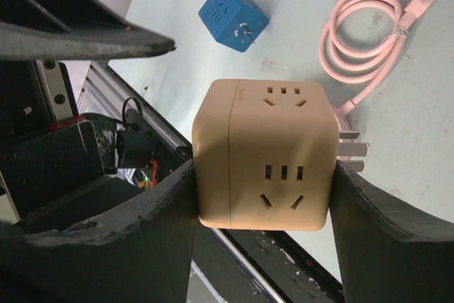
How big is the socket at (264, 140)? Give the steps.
Physical size: about 6.6 cm
Edges: (262, 229), (267, 81)
Size in pixels = sqrt((267 - 262)^2 + (229 - 81)^2) = 148 px
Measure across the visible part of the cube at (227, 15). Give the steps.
Physical size: about 8.0 cm
Edges: (207, 0), (257, 37)
Size in pixels = sqrt((257 - 207)^2 + (37 - 0)^2) = 62 px
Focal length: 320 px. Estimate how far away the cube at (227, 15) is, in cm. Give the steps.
Distance from the camera = focal length * physical size / size in pixels = 320 * 8.0 / 62 = 41.3 cm
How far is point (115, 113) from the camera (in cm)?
62.8
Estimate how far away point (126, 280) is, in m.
0.070
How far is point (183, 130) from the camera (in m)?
0.512
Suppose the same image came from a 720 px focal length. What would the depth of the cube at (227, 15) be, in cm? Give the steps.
Distance from the camera = focal length * physical size / size in pixels = 720 * 8.0 / 62 = 92.9 cm
